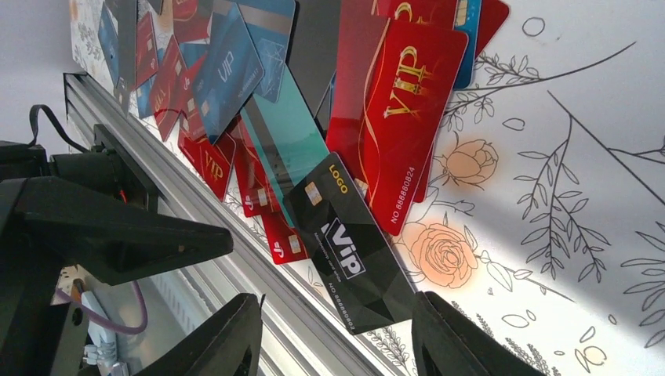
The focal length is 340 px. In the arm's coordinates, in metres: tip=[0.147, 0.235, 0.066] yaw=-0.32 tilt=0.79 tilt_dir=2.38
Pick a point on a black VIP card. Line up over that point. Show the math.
Black VIP card: pixel (353, 250)
Where the gripper would land: (441, 257)
Gap right in the picture ≈ -0.046 m
Gap up in the picture ≈ -0.006 m (measured parallel to the ground, though from here the point appears above the landing spot)
Picture right, in the arm's axes = (cos(yaw), sin(yaw)) = (cos(-0.32), sin(-0.32)) = (0.949, -0.315)
Picture up, in the arm's axes = (-sin(yaw), cos(yaw)) = (0.315, 0.949)
Move = gap right × picture right + gap up × picture up = -0.046 × (0.949, -0.315) + (-0.006) × (0.315, 0.949) = (-0.046, 0.009) m
Target = tip + move = (0.147, 0.235) + (-0.046, 0.009) = (0.101, 0.244) m
Distance to move = √((-0.046)² + 0.009²) = 0.047 m
Lined up before the move (within 0.02 m)? 0.047 ≥ 0.02, so no
